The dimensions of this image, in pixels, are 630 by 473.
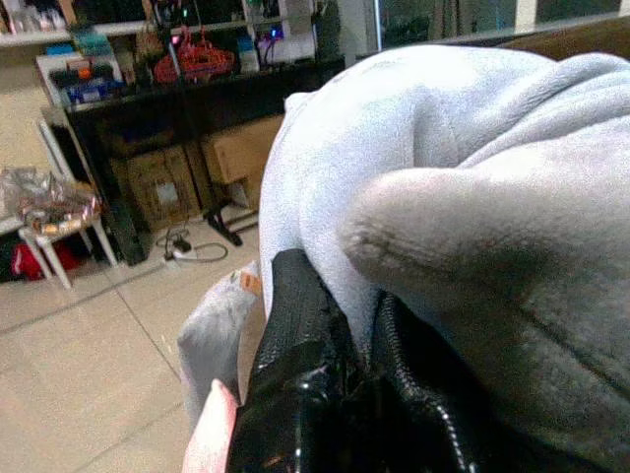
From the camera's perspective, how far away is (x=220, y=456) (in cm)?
49.2

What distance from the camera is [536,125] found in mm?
90

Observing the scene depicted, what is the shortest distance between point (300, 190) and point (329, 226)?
17mm

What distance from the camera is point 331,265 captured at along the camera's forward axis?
3.02 inches

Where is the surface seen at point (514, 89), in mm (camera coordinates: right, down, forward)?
(51, -37, 101)

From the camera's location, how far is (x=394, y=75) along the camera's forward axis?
107mm

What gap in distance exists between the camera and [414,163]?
3.70 inches

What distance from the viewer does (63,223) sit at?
1563 mm

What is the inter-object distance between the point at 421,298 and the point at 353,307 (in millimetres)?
15

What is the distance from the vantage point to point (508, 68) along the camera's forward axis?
10.8 centimetres

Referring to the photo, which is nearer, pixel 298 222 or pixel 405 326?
pixel 405 326

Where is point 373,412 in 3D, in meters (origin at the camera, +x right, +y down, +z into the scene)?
(0.009, 0.027, 0.060)

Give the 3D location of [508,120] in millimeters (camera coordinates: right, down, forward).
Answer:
(47, -28, 97)

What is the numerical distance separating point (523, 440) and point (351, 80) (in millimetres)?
92

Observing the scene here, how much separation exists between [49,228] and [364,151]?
1792mm

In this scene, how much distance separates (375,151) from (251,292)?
0.708 meters

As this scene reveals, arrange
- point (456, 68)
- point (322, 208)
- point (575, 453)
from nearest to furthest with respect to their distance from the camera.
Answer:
point (575, 453), point (322, 208), point (456, 68)

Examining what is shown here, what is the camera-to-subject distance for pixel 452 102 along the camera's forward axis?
0.327ft

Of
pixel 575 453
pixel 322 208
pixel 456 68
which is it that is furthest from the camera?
pixel 456 68

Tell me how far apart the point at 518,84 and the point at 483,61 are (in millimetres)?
14

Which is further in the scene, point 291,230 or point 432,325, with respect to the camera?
point 291,230

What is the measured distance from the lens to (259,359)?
6.4 cm

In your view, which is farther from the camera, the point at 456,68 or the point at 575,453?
the point at 456,68
